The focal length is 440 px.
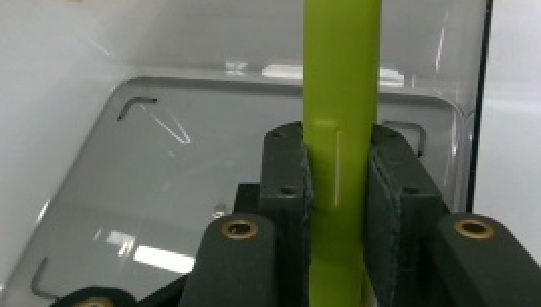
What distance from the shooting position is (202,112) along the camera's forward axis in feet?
0.880

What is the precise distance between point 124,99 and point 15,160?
0.249 ft

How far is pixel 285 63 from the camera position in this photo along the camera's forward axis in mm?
268

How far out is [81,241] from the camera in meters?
0.247

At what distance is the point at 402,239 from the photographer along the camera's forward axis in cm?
7.6

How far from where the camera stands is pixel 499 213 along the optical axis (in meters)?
0.187

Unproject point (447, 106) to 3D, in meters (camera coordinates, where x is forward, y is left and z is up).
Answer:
(0.219, -0.090, 0.024)

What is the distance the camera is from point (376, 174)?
85mm

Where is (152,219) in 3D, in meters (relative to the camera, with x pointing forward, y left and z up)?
(0.241, 0.063, -0.035)

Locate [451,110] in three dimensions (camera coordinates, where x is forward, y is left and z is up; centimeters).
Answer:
(21.7, -9.1, 2.2)

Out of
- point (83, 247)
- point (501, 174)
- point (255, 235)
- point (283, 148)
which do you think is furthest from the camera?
point (83, 247)

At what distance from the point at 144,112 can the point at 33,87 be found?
0.063 meters

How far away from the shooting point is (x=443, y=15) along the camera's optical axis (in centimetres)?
24.8

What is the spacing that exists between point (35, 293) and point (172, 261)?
0.259 ft

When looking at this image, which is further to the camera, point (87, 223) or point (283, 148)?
point (87, 223)

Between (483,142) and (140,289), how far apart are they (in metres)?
0.182

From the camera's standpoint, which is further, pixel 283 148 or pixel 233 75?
pixel 233 75

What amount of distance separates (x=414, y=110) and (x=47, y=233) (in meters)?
0.216

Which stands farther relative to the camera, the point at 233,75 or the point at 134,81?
the point at 134,81

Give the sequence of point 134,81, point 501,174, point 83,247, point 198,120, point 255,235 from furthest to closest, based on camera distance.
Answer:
point 134,81 > point 198,120 > point 83,247 > point 501,174 > point 255,235

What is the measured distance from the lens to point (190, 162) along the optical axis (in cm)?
25.2

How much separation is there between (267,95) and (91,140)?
0.117 metres

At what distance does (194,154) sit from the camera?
0.254m
